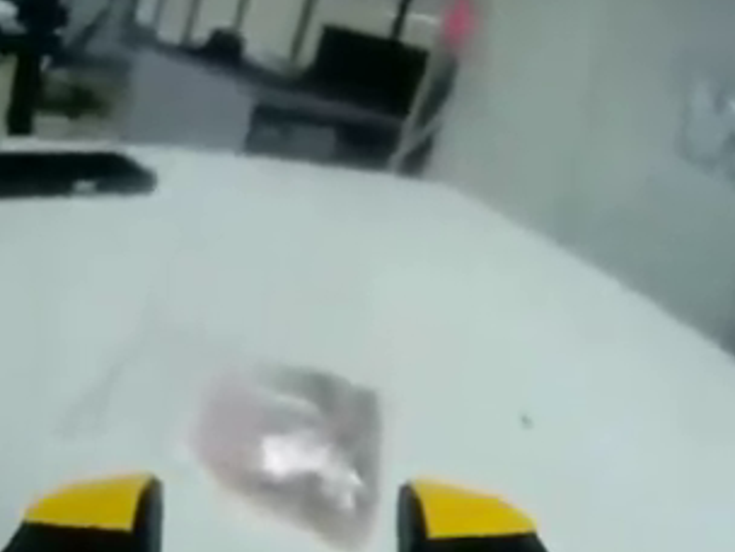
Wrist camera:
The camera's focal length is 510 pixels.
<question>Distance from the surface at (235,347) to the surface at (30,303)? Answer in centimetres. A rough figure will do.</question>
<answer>11 cm</answer>
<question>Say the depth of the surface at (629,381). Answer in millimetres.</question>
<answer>427 mm</answer>
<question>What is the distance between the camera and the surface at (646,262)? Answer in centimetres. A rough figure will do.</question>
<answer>215 cm</answer>
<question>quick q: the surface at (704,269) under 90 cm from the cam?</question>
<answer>No</answer>
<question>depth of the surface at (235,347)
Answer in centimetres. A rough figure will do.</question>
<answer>26 cm</answer>
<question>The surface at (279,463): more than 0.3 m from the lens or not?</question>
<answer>No</answer>
